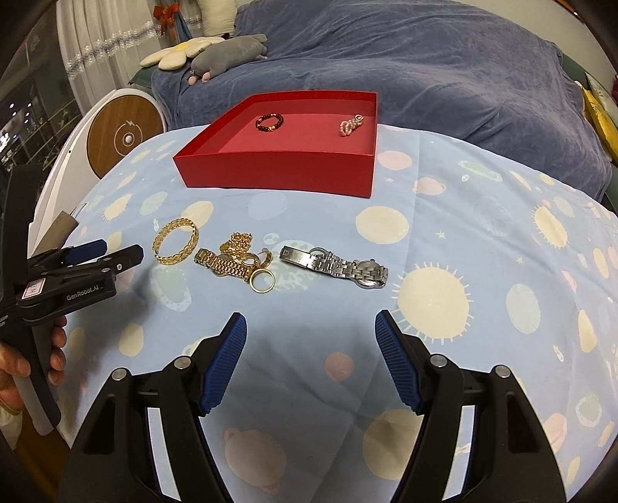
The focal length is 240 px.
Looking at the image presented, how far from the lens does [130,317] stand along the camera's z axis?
0.174 m

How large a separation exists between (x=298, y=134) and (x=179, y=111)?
0.987 m

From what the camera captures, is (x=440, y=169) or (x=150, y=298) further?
(x=440, y=169)

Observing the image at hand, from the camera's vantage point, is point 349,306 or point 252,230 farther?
point 252,230

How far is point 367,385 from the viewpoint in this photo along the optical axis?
0.131 meters

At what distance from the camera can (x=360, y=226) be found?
212mm

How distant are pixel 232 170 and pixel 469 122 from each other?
760mm

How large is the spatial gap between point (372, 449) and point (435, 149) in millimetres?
348

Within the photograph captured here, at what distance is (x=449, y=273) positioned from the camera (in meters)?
0.173

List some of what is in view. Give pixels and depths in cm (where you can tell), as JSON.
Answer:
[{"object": "silver watch", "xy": [337, 264], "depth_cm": 18.6}, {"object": "gold open bangle", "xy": [175, 240]}, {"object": "small pink chain", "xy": [351, 124]}, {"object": "dark bead bracelet", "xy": [269, 122]}, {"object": "red tray", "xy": [279, 175], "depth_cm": 23.8}]

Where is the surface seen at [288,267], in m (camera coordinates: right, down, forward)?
(-0.017, 0.014, 0.194)

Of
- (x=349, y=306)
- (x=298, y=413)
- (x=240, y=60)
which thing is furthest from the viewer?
(x=240, y=60)

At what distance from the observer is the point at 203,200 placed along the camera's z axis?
26.2cm

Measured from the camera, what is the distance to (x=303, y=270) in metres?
0.191

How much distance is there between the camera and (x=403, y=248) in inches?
7.60

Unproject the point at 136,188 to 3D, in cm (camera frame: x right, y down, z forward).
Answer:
(-29.7, -10.7, 31.8)

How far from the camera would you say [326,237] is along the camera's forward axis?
208mm

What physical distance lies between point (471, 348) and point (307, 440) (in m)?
0.129
